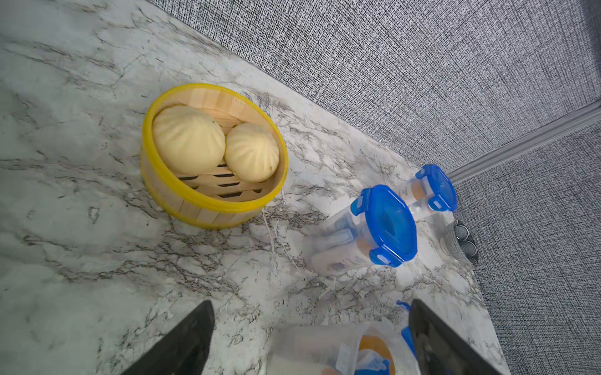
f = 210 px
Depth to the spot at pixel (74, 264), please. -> 17.7 centimetres, roughly.
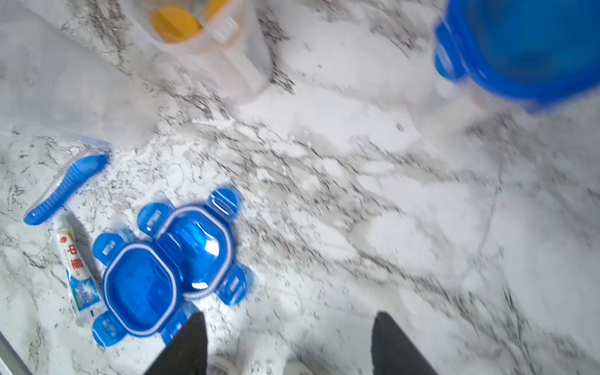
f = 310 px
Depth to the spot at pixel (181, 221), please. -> 31.3 centimetres, roughly.
